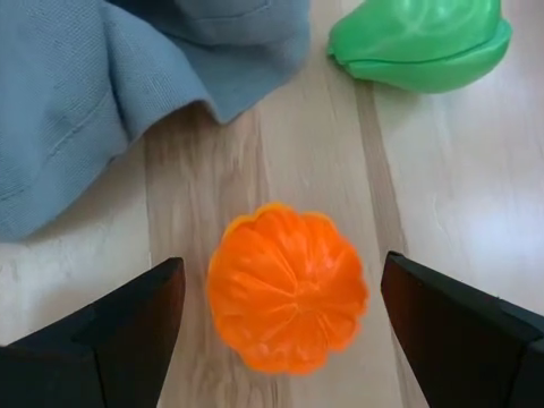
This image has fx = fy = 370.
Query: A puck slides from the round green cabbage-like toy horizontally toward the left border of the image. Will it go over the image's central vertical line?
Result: yes
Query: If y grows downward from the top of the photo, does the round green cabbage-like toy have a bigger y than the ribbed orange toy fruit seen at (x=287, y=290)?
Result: no
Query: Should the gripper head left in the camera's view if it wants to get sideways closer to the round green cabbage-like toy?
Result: no
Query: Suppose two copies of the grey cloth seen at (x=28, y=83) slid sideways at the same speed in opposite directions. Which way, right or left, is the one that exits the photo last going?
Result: right
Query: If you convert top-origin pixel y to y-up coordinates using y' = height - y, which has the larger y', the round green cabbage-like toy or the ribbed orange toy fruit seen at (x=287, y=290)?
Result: the round green cabbage-like toy
